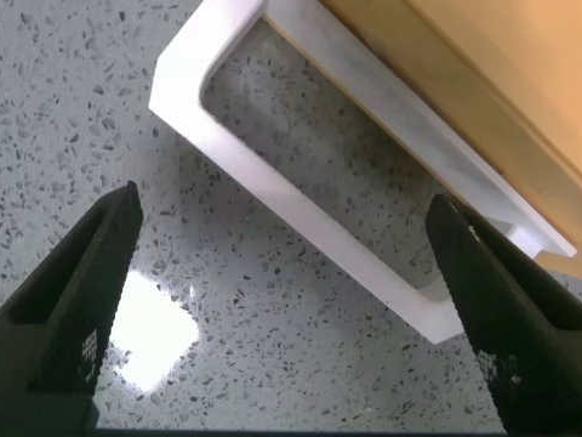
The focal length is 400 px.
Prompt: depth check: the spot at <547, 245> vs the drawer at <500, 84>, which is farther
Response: The spot at <547, 245>.

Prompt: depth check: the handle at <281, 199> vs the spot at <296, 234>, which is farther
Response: The spot at <296, 234>.

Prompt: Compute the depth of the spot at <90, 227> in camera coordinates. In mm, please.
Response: Around 101 mm.

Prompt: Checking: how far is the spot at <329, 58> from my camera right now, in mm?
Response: Around 135 mm.

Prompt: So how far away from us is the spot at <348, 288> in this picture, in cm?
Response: Around 18.8 cm.

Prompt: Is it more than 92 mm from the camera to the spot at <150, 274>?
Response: Yes.

